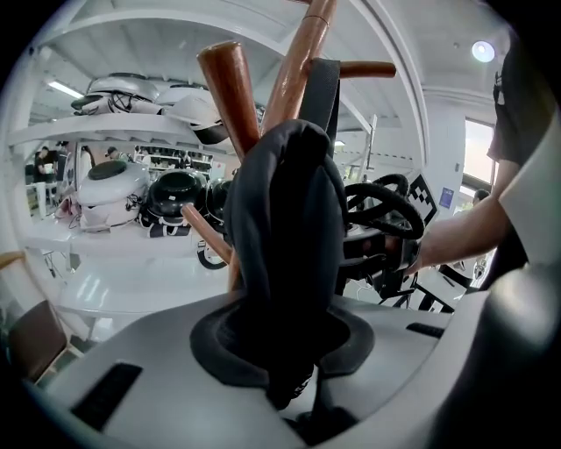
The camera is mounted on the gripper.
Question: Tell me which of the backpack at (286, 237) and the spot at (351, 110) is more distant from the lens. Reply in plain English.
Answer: The spot at (351, 110) is further.

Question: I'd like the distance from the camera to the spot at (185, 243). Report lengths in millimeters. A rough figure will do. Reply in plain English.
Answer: About 469 mm from the camera.

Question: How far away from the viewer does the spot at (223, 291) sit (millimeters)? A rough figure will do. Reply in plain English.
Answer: Close to 393 mm.

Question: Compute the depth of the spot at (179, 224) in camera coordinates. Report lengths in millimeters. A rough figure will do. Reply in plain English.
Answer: 475 mm from the camera.

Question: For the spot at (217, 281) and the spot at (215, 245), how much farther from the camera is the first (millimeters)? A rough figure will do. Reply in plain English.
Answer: It's 263 mm deeper.

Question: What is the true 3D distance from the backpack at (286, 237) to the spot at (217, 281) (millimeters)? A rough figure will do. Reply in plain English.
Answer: Approximately 449 mm.

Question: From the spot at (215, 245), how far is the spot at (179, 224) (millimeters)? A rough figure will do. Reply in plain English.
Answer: Estimated: 474 mm.

